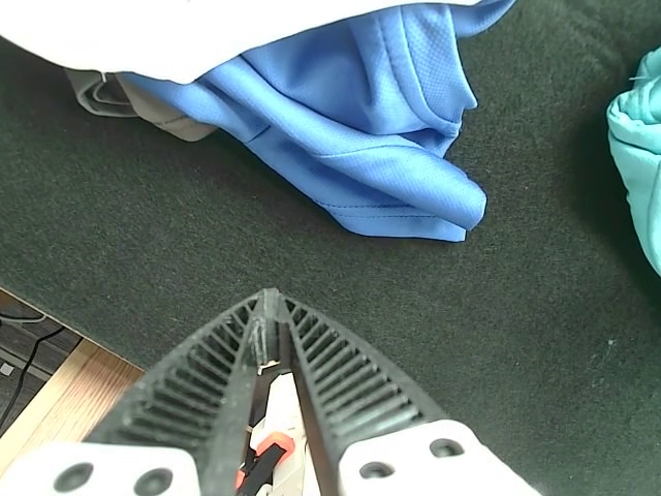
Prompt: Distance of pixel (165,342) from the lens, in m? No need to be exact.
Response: 0.29

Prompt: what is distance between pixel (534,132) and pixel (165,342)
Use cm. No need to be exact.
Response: 25

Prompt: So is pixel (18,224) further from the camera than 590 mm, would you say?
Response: no

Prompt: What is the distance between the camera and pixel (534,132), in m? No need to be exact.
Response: 0.27

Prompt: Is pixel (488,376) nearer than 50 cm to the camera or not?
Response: yes

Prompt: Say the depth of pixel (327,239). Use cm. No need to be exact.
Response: 28

